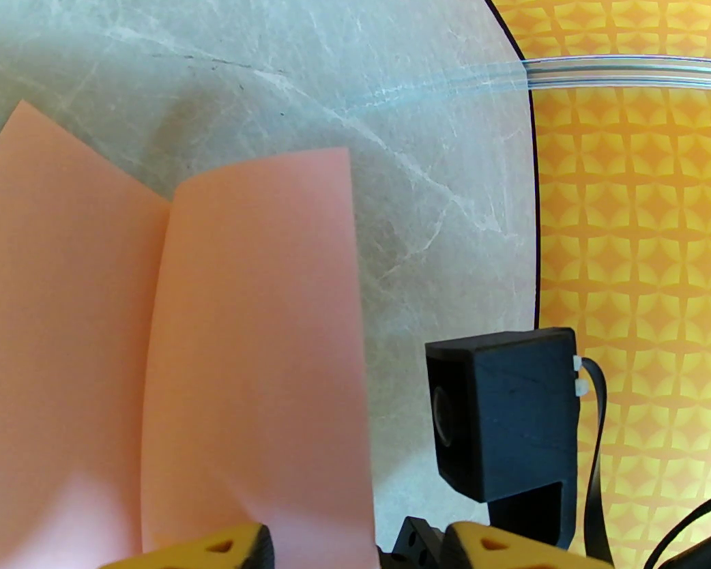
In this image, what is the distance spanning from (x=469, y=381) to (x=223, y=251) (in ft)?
0.216

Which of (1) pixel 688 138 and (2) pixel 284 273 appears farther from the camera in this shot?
(1) pixel 688 138

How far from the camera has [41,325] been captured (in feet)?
0.282

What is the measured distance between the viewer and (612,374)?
541 mm

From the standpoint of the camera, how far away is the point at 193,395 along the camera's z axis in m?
0.096

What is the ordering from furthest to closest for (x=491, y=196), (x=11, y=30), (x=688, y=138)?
(x=688, y=138) → (x=491, y=196) → (x=11, y=30)

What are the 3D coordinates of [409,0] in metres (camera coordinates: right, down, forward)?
(0.035, -0.177, 0.241)

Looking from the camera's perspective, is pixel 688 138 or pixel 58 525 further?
pixel 688 138

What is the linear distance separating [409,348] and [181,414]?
0.522ft

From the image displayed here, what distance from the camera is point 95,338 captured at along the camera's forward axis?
0.324 ft

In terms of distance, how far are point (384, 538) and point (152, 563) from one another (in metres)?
0.196

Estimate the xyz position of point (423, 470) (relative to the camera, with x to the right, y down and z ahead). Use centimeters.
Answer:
(4.3, 11.4, 26.5)

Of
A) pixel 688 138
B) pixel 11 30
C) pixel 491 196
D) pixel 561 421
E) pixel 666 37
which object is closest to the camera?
pixel 11 30

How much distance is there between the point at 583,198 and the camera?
56.7 cm

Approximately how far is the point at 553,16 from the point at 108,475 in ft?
1.974

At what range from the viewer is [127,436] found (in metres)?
0.105

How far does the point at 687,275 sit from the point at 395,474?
0.504 m

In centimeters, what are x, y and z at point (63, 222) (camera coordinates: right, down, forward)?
(-6.8, -1.6, 9.1)

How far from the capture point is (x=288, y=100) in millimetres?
157

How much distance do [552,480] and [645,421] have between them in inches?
21.61

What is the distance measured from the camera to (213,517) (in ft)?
0.293

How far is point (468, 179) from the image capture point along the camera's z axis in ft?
1.036

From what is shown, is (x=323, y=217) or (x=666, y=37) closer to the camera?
(x=323, y=217)
